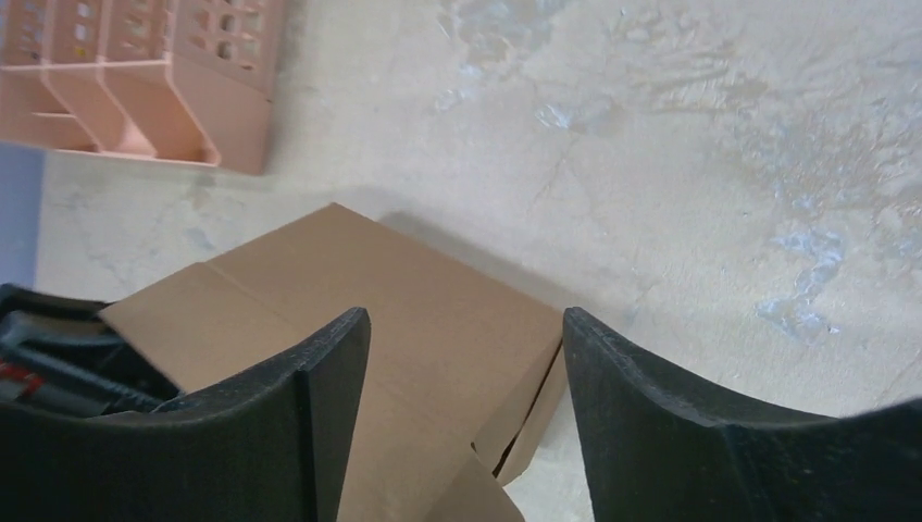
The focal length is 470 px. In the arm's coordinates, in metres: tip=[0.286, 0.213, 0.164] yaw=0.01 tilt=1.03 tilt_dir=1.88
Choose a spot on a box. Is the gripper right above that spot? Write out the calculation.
Box: pixel (465, 377)
Going straight down, the gripper lands at: (556, 309)
Error right in the picture ≈ -0.023 m
Error up in the picture ≈ -0.028 m
Picture right, in the arm's axes = (cos(yaw), sin(yaw)) = (cos(0.01), sin(0.01)) = (1.000, 0.010)
Picture up, in the arm's axes = (-sin(yaw), cos(yaw)) = (-0.010, 1.000)
Move = error right × picture right + error up × picture up = -0.023 × (1.000, 0.010) + (-0.028) × (-0.010, 1.000) = (-0.023, -0.028) m
Target = tip + move = (0.286, 0.213) + (-0.023, -0.028) = (0.263, 0.185) m
Distance to move = √((-0.023)² + (-0.028)²) = 0.036 m
Lined up (within 0.02 m)? 0.036 ≥ 0.02, so no
